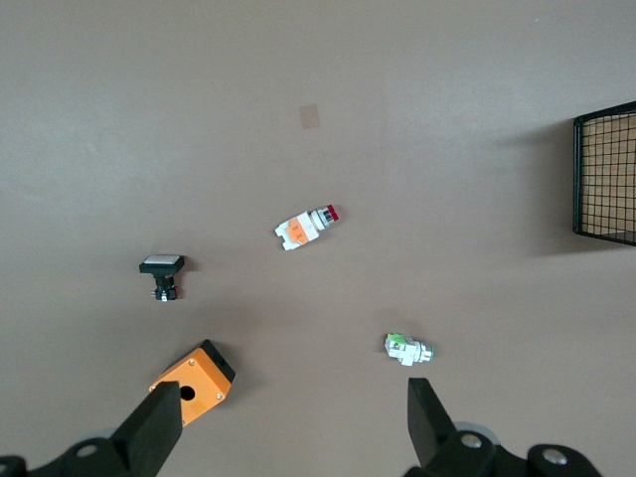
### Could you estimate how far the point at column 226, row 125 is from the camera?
Roughly 505 mm.

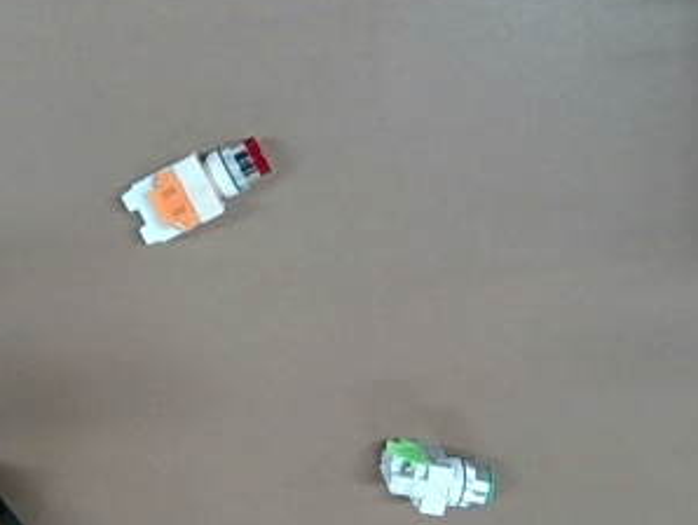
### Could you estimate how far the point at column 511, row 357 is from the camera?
Roughly 565 mm.

